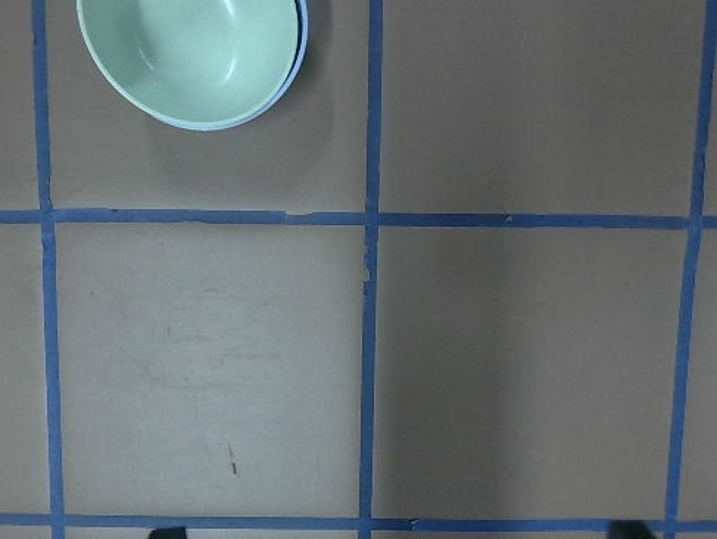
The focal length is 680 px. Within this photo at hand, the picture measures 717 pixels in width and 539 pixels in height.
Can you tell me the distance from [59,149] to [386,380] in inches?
11.77

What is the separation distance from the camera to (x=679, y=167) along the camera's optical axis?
51.6 cm

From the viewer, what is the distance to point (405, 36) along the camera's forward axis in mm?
502

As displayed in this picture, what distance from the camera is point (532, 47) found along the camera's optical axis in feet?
1.656

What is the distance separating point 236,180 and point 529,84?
0.741 ft

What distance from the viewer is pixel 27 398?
51.7 centimetres

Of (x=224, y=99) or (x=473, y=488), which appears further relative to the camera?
(x=473, y=488)

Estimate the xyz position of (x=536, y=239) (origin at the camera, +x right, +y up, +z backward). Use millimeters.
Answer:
(133, 22, -518)

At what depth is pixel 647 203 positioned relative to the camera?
0.517m

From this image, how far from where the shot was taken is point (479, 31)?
0.503 meters

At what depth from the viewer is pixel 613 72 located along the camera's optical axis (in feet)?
1.667

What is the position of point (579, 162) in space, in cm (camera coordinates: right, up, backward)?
(16.3, 7.9, -51.3)

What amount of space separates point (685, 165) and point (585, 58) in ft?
0.359

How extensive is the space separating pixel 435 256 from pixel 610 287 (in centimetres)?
13.5

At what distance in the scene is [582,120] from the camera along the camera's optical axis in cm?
51.0

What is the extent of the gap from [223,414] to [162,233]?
146 millimetres

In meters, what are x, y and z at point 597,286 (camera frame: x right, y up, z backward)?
(0.180, -0.013, -0.522)

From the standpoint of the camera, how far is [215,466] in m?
0.526

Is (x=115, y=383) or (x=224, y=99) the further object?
(x=115, y=383)

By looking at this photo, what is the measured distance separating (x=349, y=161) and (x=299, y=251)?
0.076 m

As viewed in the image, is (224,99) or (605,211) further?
(605,211)
